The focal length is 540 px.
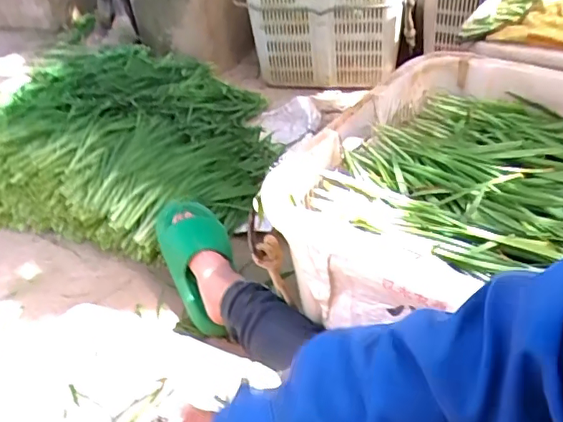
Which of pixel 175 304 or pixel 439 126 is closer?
pixel 439 126

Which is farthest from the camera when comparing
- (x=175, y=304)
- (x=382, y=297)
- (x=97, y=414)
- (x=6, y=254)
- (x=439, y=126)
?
(x=6, y=254)

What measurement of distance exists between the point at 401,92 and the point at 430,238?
1.091 ft

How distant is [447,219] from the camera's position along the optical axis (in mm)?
605

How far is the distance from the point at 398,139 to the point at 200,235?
392 millimetres

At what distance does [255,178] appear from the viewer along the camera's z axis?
1.17 m

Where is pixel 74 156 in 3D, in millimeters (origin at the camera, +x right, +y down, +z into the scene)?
(-397, -105, 1031)

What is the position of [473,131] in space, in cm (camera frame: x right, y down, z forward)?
(26.9, -11.2, 75.9)

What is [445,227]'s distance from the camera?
0.60 metres

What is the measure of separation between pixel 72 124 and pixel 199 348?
2.019 ft

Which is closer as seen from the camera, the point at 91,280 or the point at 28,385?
the point at 28,385

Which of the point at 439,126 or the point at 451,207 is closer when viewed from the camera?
the point at 451,207

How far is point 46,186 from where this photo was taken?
104.2 cm

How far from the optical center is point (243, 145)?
119.9 cm

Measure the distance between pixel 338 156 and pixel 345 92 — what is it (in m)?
0.87

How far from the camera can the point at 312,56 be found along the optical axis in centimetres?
143.1

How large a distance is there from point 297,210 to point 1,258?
0.78 meters

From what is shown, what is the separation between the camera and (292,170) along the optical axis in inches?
26.57

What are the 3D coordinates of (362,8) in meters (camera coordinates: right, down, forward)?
(0.189, -0.473, 1.261)

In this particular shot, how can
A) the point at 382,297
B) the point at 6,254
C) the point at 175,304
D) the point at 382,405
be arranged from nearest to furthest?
the point at 382,405
the point at 382,297
the point at 175,304
the point at 6,254

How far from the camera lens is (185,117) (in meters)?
1.14

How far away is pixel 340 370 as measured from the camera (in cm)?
36.5

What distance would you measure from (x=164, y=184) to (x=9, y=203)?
0.33m
